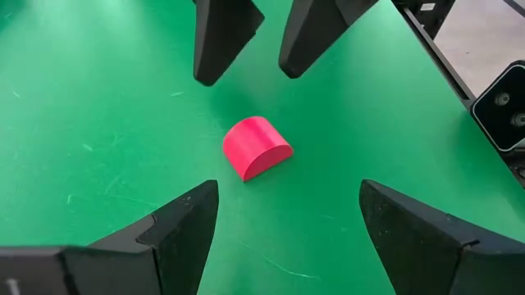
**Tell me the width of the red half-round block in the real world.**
35 mm

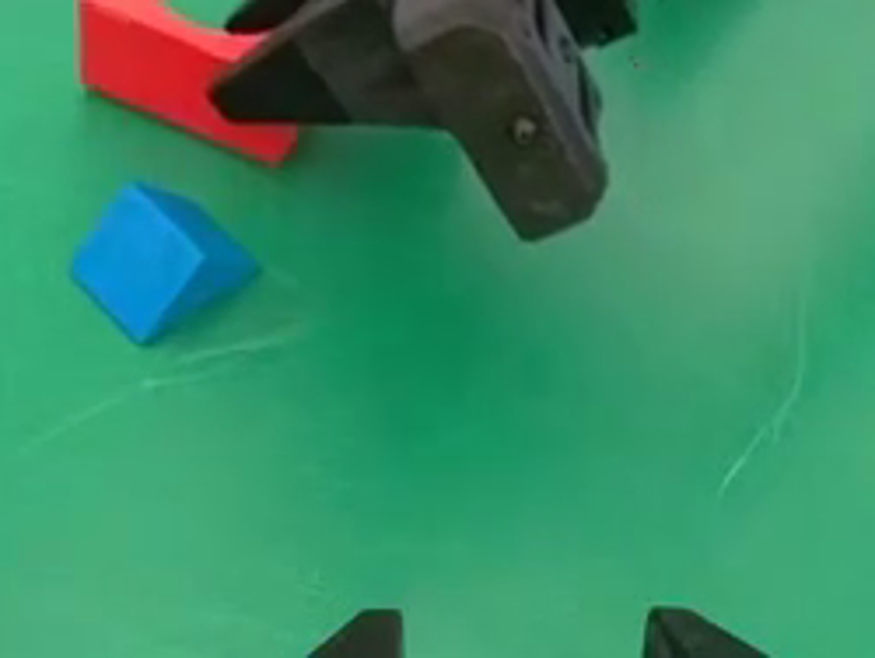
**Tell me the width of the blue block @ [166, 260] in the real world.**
34 mm

